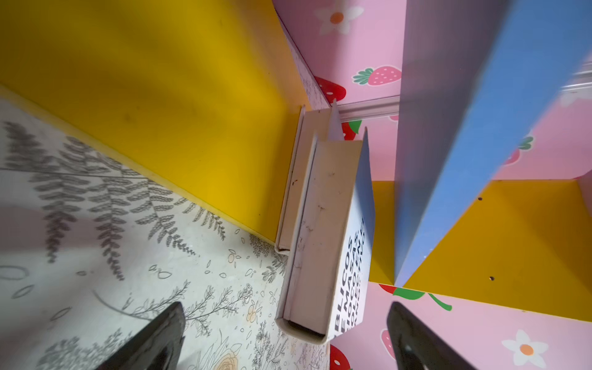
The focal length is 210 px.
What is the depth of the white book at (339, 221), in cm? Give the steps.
Actual size ≈ 14.7 cm
Endpoints: (314, 342), (356, 141)
Size in pixels = √((356 − 314)² + (342 − 141)²) = 205 px
Depth = focal length × actual size / size in pixels = 210 × 14.7 / 205 = 15.1 cm
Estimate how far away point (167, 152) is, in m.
0.111
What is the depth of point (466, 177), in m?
0.060
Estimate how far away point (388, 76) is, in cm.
41.5
